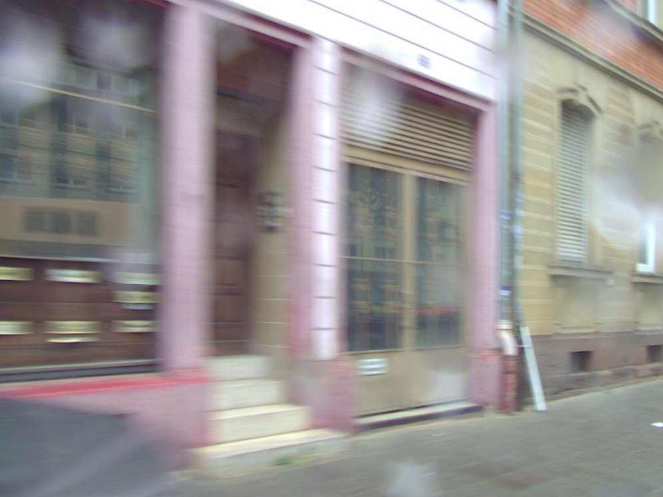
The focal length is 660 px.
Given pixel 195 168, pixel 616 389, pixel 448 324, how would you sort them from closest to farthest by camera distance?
1. pixel 195 168
2. pixel 448 324
3. pixel 616 389

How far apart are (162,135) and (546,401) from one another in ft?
18.2

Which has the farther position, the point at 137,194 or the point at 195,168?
the point at 195,168

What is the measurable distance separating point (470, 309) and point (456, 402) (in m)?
1.06

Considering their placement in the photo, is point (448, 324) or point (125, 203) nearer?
point (125, 203)

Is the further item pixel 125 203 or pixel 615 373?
pixel 615 373

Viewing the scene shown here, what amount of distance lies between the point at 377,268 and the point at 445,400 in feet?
7.31

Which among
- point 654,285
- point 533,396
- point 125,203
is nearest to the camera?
point 125,203

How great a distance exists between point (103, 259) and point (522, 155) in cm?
526

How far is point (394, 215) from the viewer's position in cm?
679

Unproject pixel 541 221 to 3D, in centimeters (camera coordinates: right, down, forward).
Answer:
(266, -32, 857)

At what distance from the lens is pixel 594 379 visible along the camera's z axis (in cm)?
924

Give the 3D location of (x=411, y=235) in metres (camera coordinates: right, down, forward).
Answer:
(1.01, -0.15, 8.53)

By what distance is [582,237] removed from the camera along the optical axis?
969cm

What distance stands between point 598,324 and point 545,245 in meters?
1.81

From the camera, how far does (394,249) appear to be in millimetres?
6719

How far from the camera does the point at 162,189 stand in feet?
16.4

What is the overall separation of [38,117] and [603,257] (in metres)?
8.04

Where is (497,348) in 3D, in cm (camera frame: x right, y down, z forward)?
(191, 112, 769)

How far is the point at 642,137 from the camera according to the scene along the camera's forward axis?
1075cm

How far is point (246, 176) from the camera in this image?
20.7 ft

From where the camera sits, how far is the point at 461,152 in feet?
25.2

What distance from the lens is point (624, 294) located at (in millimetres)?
10159
